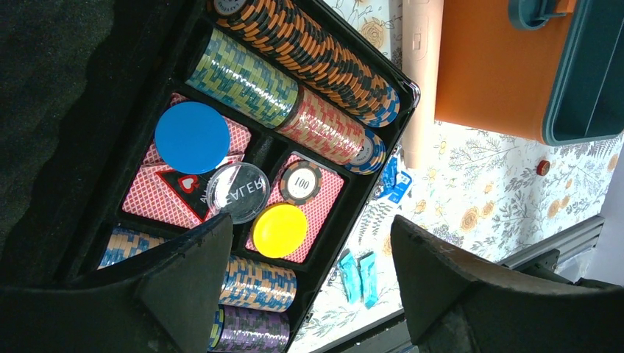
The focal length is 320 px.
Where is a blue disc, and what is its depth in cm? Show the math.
Location: (191, 136)
Opposite edges: (154, 138), (229, 138)
Size in the image = 229 - 154 = 75 px
Actual size ~ 4.9 cm
Distance = focal length * actual size / size in the image = 320 * 4.9 / 75 = 20.9 cm
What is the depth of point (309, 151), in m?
0.265
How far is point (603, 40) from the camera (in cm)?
26.2
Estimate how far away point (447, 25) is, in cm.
30.0
